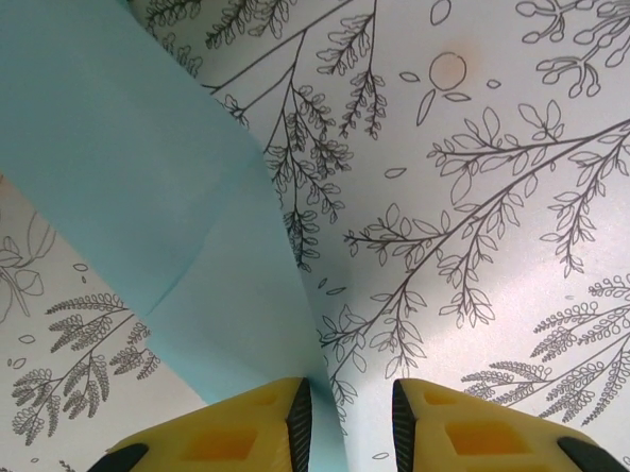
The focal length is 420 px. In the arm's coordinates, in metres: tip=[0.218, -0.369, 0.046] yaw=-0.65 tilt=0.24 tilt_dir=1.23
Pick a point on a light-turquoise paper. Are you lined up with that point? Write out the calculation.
Light-turquoise paper: pixel (142, 172)
Where the gripper would land: (358, 337)
Gap right in the image ≈ -0.061 m
Gap up in the image ≈ 0.049 m
Image right, in the arm's axes = (cos(yaw), sin(yaw)) = (cos(-0.65), sin(-0.65)) = (0.796, -0.605)
Image up, in the arm's axes = (-sin(yaw), cos(yaw)) = (0.605, 0.796)
Move = gap right × image right + gap up × image up = -0.061 × (0.796, -0.605) + 0.049 × (0.605, 0.796) = (-0.019, 0.076) m
New position = tip + move = (0.218, -0.369) + (-0.019, 0.076) = (0.199, -0.293) m
Distance to move = √((-0.019)² + 0.076²) = 0.078 m
Lined up (within 0.02 m)? 0.078 ≥ 0.02, so no
